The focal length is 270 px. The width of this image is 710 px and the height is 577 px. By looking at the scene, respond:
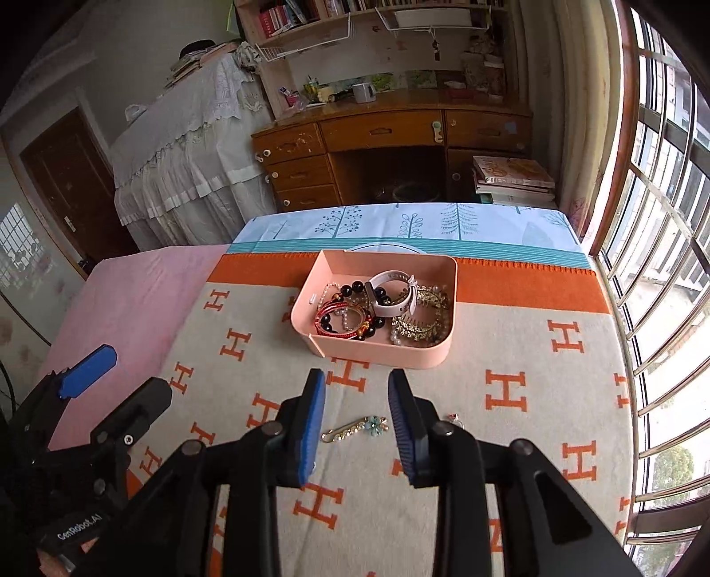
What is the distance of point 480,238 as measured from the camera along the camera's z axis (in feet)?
1.243

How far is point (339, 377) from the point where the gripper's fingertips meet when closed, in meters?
0.172

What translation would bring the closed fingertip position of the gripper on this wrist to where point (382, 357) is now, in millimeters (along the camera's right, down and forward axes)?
(26, 17, 147)

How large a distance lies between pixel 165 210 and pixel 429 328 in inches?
69.16

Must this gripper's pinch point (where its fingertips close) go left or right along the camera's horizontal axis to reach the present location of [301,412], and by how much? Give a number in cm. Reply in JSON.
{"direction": "left", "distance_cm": 2.0}

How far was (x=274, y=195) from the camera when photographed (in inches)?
55.09

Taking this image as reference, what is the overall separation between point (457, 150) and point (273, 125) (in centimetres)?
81.6

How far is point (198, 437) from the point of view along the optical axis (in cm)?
27.6

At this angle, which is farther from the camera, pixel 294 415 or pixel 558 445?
pixel 558 445

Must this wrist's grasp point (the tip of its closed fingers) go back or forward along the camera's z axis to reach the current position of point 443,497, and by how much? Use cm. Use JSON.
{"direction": "back", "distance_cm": 7.7}

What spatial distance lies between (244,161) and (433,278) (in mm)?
1236

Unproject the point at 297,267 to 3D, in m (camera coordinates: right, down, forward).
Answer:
(-0.093, -0.061, 0.422)

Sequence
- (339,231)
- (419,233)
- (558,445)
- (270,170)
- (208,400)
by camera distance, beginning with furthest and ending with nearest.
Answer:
(270,170), (339,231), (419,233), (208,400), (558,445)

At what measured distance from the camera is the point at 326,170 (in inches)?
43.55

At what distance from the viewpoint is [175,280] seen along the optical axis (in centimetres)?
73.6

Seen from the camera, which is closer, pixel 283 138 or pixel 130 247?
pixel 283 138

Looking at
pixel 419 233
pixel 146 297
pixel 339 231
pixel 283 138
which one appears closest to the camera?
pixel 419 233

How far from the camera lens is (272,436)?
2.80 inches

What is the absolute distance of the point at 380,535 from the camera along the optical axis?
0.182 m

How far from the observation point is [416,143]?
35.35 inches

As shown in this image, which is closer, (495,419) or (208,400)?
(495,419)

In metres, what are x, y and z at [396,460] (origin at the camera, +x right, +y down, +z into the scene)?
(0.038, 0.147, 0.226)

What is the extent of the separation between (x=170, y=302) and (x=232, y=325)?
1.549ft

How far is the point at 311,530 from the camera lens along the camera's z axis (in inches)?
7.64

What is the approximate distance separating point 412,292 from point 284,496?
0.261 meters

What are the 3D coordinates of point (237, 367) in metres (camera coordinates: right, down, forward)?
(-0.158, 0.082, 0.331)

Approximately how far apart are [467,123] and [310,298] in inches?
35.69
